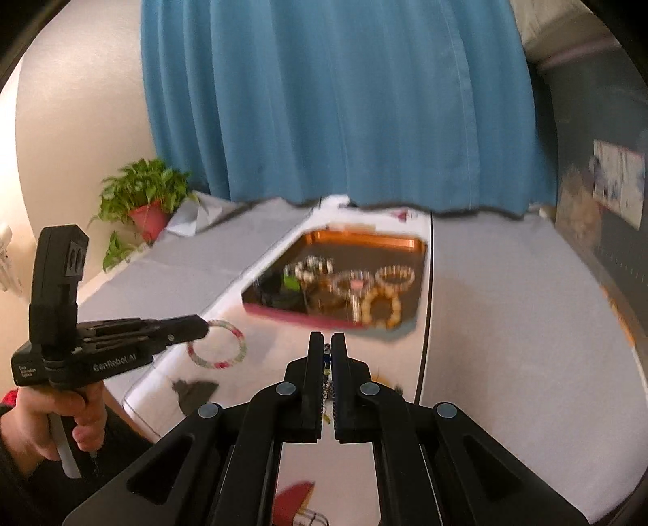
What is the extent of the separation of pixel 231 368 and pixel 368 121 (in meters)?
0.56

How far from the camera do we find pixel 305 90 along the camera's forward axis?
53.7 cm

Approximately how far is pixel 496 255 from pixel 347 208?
0.42 metres

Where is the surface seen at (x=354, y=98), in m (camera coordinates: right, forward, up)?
(0.068, 0.466, 0.402)

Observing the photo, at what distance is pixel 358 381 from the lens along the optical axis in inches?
3.34

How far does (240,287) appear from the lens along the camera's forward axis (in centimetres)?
41.2

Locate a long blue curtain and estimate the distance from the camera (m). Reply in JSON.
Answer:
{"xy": [344, 105], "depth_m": 0.490}

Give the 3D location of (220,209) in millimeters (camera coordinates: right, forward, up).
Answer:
(-335, 733, 207)

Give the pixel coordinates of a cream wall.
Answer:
[81, 105]

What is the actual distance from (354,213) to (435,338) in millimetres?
451

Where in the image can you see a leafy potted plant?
[142, 198]

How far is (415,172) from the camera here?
518mm

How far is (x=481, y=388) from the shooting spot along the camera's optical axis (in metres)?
0.19

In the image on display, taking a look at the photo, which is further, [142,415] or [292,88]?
[292,88]

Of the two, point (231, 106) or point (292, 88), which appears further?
point (231, 106)

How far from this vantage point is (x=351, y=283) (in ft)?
1.21

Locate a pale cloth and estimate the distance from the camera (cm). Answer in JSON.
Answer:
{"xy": [519, 308], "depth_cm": 26.4}

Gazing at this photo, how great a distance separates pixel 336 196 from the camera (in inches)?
28.34

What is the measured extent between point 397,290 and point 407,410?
0.28 m

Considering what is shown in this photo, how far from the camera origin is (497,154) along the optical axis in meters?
0.43

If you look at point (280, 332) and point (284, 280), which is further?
point (284, 280)
